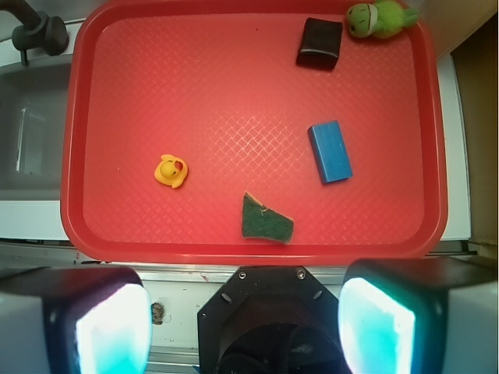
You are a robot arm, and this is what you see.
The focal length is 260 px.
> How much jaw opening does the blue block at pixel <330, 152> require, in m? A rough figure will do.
Looks like 0.03 metres.
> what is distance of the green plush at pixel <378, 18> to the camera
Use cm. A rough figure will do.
Roughly 25 centimetres from the viewpoint.
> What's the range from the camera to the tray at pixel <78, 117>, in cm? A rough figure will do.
I'd say 28 centimetres.
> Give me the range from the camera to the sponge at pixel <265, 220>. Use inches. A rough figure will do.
I'd estimate 10 inches.
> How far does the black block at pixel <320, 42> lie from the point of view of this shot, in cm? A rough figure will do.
26 centimetres or so.
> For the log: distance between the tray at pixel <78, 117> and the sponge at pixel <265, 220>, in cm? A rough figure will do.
Close to 23 centimetres.
